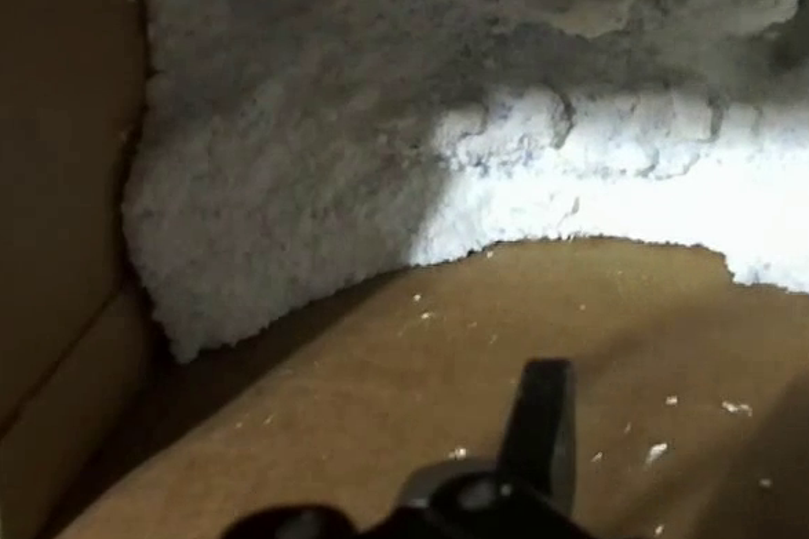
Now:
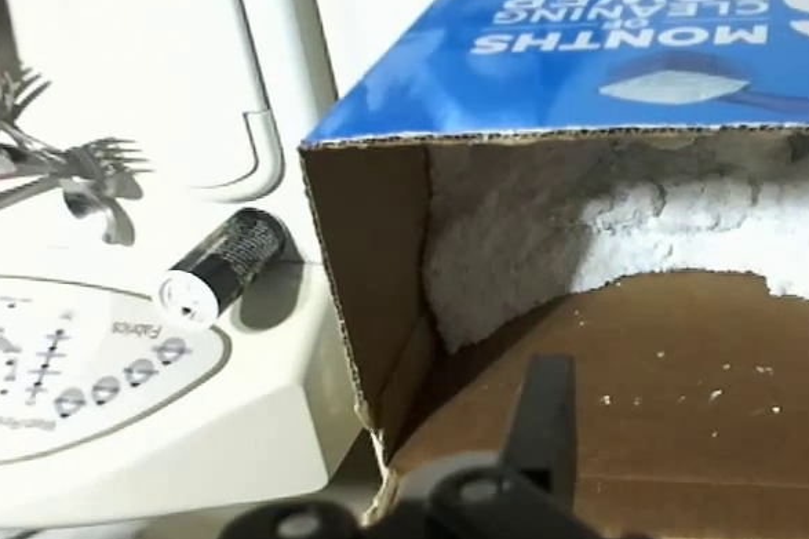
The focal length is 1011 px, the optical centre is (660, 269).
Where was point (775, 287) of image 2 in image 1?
[741, 271]
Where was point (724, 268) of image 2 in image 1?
[659, 237]
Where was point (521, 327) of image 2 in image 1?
[317, 319]
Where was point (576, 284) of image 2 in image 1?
[419, 252]
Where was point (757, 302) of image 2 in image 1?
[714, 294]
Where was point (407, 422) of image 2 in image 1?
[68, 495]
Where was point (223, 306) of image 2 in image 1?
out of view
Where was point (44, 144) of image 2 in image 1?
out of view
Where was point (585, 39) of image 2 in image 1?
out of view
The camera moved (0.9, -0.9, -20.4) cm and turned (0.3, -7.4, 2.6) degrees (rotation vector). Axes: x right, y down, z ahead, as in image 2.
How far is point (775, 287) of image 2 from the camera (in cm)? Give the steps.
In image 1: (741, 271)
Lens distortion: small
With the camera's turn undone = (741, 271) rotated by (-0.3, 7.4, -2.6) degrees = (875, 270)
Disparity in x = 875 - 775 = 100 px
Pixels from centre = 875 - 660 = 215 px
Depth = (focal length * move right - pixels from centre * move ahead) / disparity = (1011 * 0.9 - 215 * (-20.4)) / 100 = (909.9 - (-4386)) / 100 = 5295.9 / 100 = 53.0 cm
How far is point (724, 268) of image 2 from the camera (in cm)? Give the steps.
In image 1: (659, 237)
Lens distortion: small
With the camera's turn undone = (659, 237) rotated by (-0.3, 7.4, -2.6) degrees = (789, 239)
Disparity in x = 789 - 724 = 65 px
Pixels from centre = 789 - 660 = 129 px
Depth = (focal length * move right - pixels from centre * move ahead) / disparity = (1011 * 0.9 - 129 * (-20.4)) / 65 = (909.9 - (-2631.6)) / 65 = 3541.5 / 65 = 54.5 cm
